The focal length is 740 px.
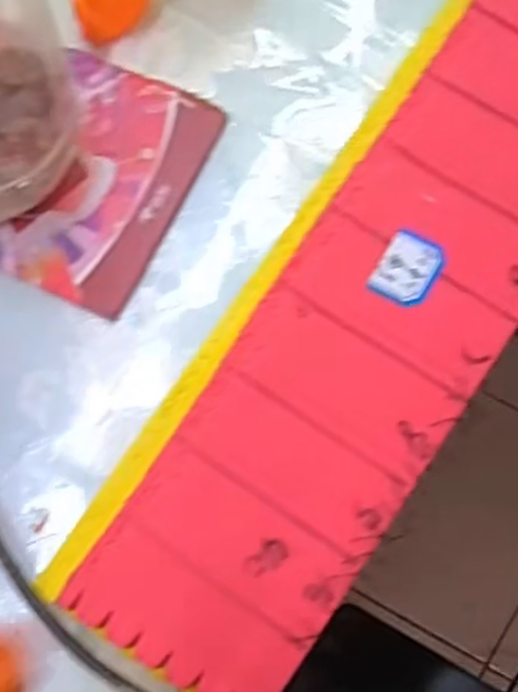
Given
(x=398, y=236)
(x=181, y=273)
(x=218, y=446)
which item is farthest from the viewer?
(x=181, y=273)

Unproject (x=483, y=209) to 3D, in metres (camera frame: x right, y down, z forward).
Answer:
(0.073, -0.040, 0.268)

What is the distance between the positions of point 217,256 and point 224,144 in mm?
45

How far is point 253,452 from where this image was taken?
23.4cm

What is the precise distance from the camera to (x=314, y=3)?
0.33 meters

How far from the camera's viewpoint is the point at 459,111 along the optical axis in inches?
11.16

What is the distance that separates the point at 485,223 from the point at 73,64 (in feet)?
0.57

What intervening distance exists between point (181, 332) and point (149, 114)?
0.09 metres

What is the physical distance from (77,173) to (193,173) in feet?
0.14

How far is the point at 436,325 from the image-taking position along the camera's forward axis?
25.1cm

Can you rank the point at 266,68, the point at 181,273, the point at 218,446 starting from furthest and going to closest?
the point at 266,68 > the point at 181,273 > the point at 218,446

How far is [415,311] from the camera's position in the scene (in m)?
0.25

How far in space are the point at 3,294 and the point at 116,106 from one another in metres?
0.09

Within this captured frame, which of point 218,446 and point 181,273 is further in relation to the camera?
point 181,273

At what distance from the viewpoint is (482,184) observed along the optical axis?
0.892 feet

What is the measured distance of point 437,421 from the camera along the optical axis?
9.39 inches

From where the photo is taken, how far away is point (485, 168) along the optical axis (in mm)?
275

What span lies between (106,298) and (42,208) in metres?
0.04

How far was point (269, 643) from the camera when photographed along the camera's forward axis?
0.695 feet

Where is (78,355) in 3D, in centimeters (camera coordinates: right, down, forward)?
(-6.7, 0.5, 27.7)

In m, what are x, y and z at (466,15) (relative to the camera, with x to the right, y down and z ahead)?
(0.070, -0.107, 0.300)

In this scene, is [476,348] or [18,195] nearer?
[476,348]
